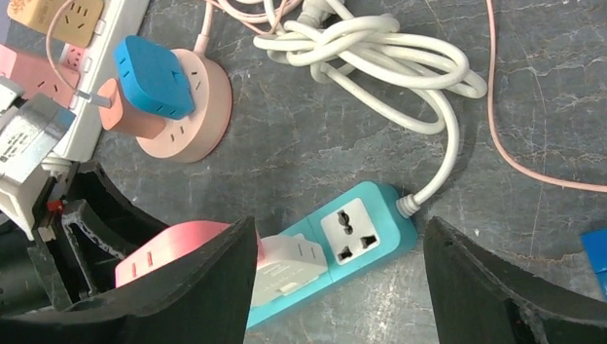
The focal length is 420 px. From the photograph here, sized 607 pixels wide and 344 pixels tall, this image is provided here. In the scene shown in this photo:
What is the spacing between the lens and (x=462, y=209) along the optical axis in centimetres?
26.1

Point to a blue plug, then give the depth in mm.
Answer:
(178, 107), 346 mm

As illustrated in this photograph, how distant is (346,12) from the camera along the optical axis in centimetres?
29.2

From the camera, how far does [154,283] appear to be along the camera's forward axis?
92mm

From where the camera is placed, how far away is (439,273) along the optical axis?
0.122 meters

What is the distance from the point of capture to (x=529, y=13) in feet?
0.830

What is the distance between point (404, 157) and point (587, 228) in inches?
4.68

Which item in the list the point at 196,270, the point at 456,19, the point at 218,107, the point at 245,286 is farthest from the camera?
the point at 218,107

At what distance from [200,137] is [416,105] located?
0.187 metres

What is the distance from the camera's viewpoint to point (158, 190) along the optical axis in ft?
1.399

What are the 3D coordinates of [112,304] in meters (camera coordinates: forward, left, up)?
(0.078, 0.034, -0.024)

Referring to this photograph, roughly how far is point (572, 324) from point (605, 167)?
217mm

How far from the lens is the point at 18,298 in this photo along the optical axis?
26.7 centimetres

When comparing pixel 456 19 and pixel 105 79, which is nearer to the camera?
pixel 456 19

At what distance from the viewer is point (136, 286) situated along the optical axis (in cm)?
9.1

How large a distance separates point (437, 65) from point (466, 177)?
0.074 m

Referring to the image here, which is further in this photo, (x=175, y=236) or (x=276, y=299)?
(x=276, y=299)

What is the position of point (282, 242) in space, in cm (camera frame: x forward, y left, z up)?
(24.7, 1.2, -4.1)
